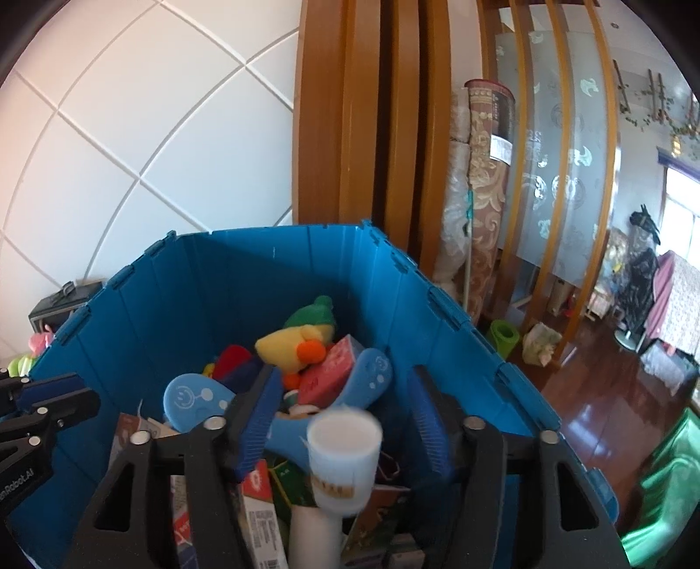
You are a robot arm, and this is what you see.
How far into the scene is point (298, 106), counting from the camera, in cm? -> 55.2
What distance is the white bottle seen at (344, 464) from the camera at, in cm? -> 14.0
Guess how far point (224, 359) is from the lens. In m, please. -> 0.462
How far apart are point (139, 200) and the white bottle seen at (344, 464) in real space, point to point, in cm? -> 77.8
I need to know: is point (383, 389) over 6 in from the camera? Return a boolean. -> true
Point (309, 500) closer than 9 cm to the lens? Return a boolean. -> false
